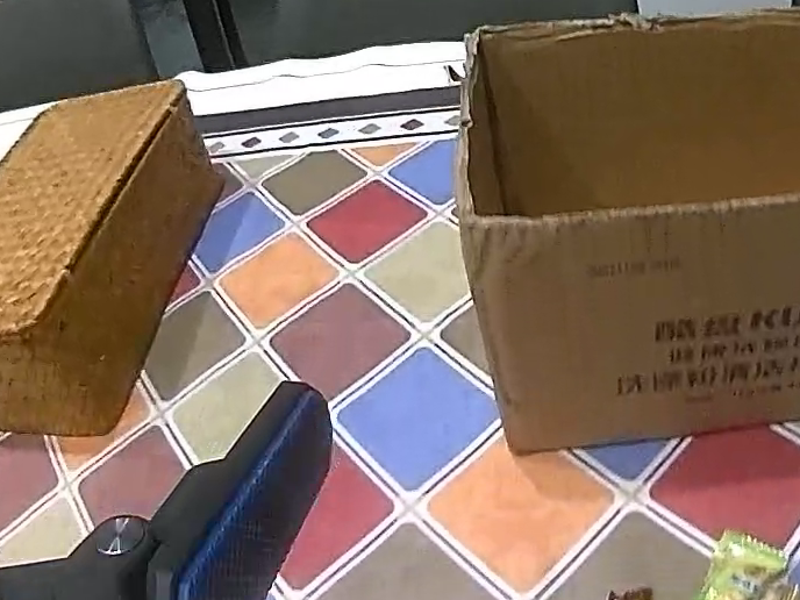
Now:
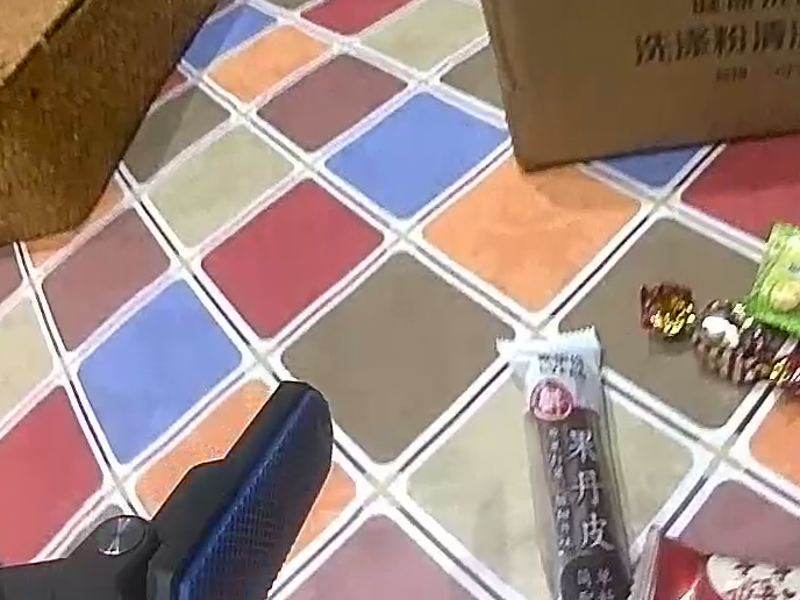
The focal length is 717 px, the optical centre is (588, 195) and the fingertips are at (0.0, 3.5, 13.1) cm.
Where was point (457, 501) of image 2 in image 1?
out of view
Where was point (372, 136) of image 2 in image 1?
[379, 392]
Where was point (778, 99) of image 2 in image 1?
[740, 408]
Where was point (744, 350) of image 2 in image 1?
out of view
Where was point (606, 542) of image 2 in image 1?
out of view
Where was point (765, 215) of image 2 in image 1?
[719, 516]
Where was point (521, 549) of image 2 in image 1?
out of view
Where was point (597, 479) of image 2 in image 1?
out of view
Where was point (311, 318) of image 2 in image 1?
[334, 576]
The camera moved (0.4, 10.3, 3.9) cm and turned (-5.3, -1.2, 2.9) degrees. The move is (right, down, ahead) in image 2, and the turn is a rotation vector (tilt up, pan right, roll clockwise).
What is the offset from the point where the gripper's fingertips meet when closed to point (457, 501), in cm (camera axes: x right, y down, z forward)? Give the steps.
Match in image 1: out of view, so can't triangulate
Depth by eye ≈ 19.6 cm
Right of the camera ≈ -3.9 cm
Down from the camera ≈ 9.1 cm
From the fingertips = (right, down, depth) - fingertips = (-3.9, 9.1, 19.6) - (0.0, 3.5, 13.1) = (-3.9, 5.6, 6.5) cm
If I closed now, would that point be between the fingertips? no
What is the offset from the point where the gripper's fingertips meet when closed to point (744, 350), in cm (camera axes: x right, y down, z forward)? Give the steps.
Match in image 1: out of view, so can't triangulate
Depth by eye ≈ 20.7 cm
Right of the camera ≈ 4.7 cm
Down from the camera ≈ 4.6 cm
From the fingertips = (right, down, depth) - fingertips = (4.7, 4.6, 20.7) - (0.0, 3.5, 13.1) = (4.7, 1.1, 7.6) cm
If I closed now, would that point be between the fingertips? no
